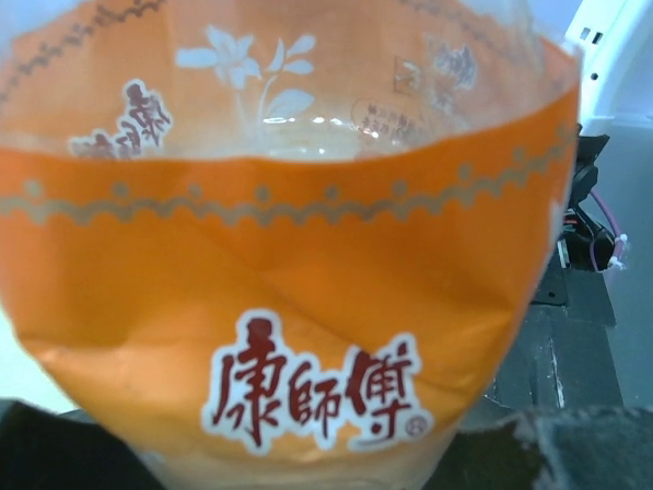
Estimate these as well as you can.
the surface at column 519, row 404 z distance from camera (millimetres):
340
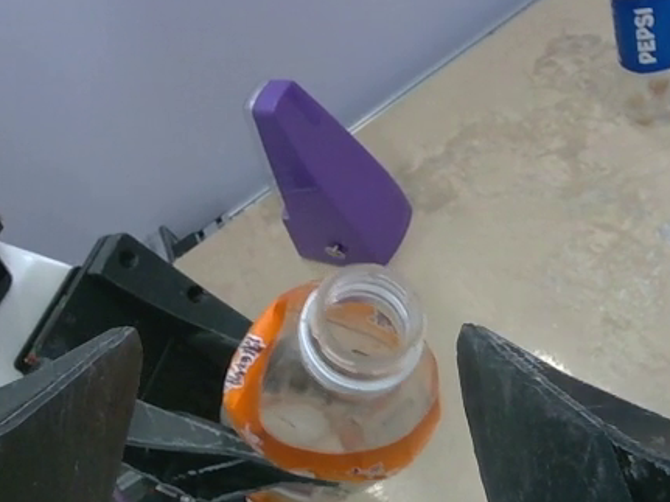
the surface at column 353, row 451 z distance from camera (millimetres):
170
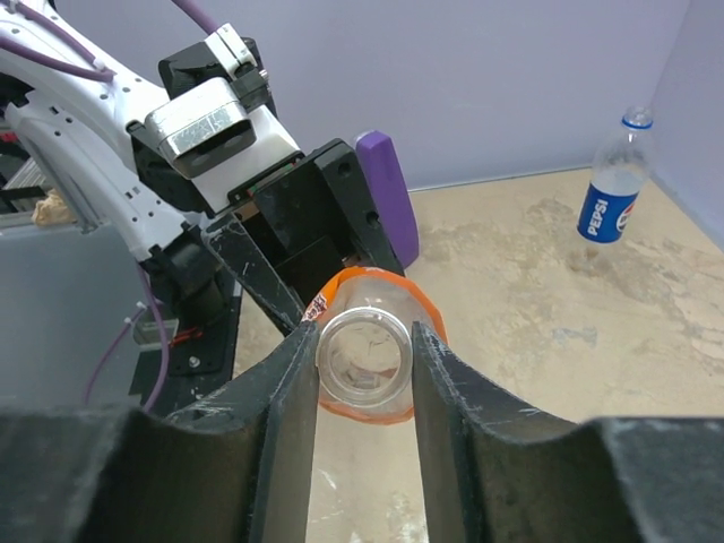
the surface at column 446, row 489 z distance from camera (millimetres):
83
